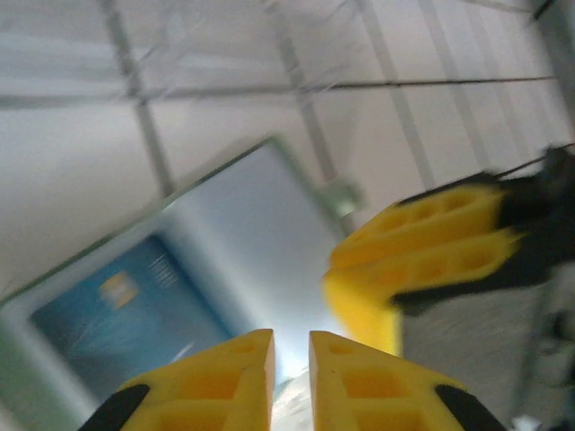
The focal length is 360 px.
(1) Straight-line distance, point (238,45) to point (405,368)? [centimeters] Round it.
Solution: 19 cm.
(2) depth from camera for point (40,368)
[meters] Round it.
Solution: 0.12 m.
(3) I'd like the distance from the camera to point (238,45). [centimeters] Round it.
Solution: 20 cm.
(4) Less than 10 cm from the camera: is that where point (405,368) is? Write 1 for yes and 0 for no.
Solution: 1
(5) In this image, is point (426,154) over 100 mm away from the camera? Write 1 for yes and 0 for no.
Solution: 1
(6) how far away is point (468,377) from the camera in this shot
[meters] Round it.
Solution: 0.10 m.
